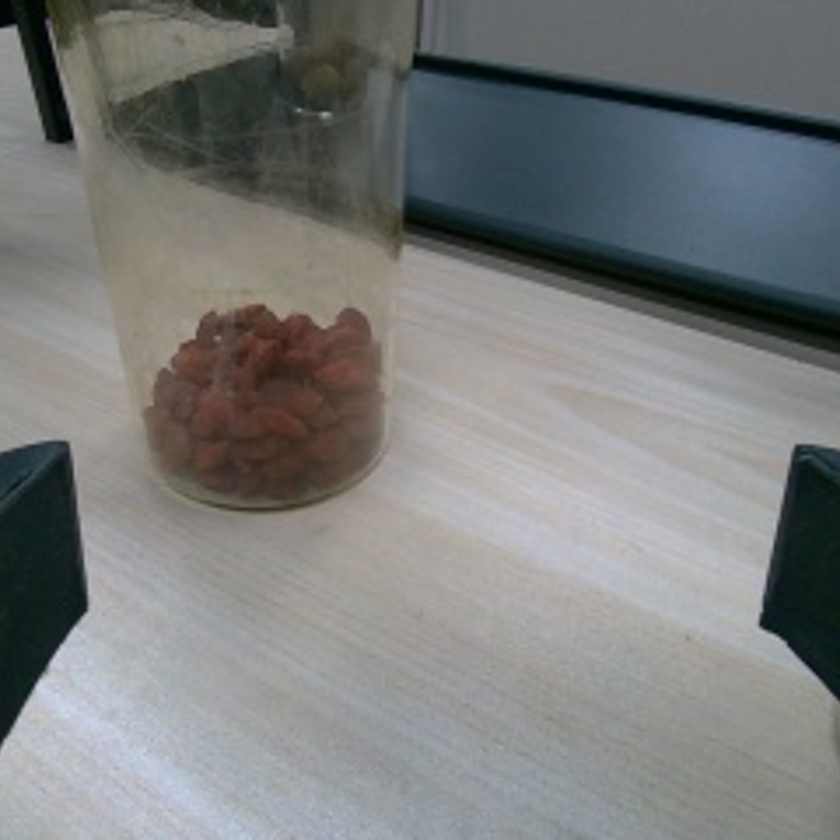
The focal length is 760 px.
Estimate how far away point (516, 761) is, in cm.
13.2
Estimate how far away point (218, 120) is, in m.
0.129
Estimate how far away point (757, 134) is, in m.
0.366
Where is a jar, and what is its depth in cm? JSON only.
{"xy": [236, 96], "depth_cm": 12.7}
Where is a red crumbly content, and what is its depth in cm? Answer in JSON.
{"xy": [264, 418], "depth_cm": 16.4}
